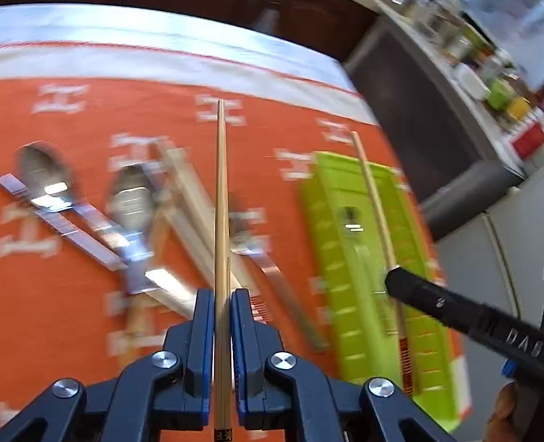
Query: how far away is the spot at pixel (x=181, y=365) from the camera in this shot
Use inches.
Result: 3.0 in
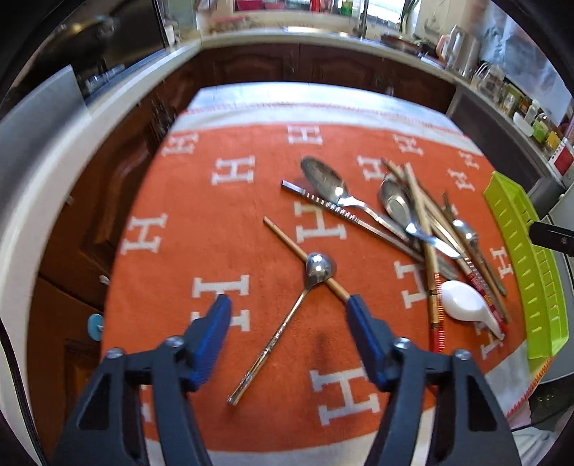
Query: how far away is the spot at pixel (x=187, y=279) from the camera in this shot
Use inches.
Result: 6.6 in
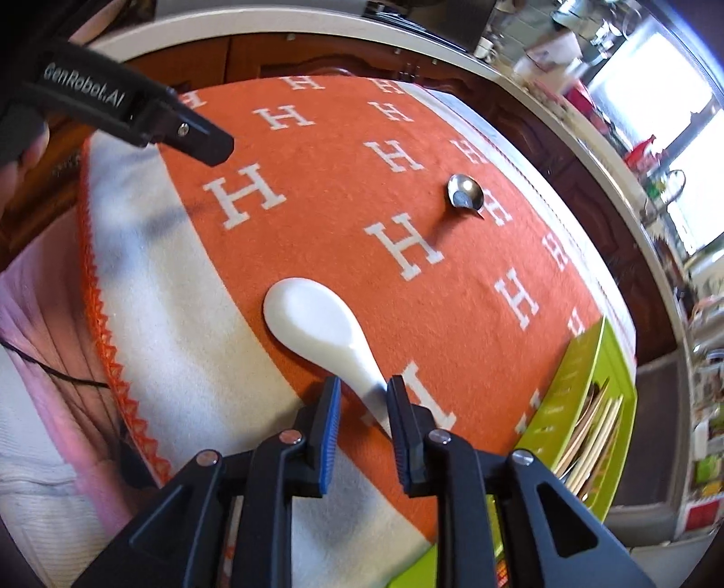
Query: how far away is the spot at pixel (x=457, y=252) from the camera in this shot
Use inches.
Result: 8.1 in
